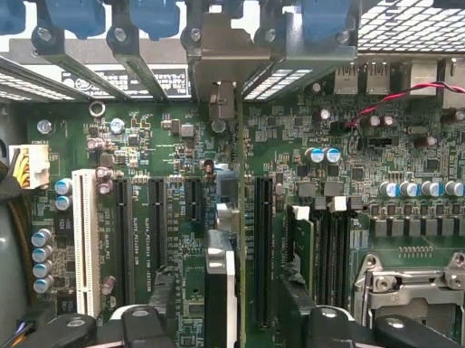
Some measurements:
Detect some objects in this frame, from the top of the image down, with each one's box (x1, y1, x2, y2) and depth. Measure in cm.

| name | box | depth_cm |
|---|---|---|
| white power connector | [9, 145, 50, 190] | 18.5 |
| white PCI slot | [72, 169, 100, 317] | 19.6 |
| black PCIe slot | [253, 178, 273, 326] | 20.8 |
| black PCIe slot | [148, 178, 167, 287] | 20.6 |
| black PCIe slot | [112, 178, 135, 305] | 20.8 |
| black PCIe slot | [185, 178, 204, 222] | 20.5 |
| blue capacitor | [54, 178, 72, 195] | 20.0 |
| blue capacitor | [55, 195, 71, 211] | 20.1 |
| black PCIe slot | [314, 211, 350, 307] | 20.9 |
| blue capacitor | [31, 229, 52, 248] | 20.2 |
| blue capacitor | [33, 276, 53, 294] | 20.3 |

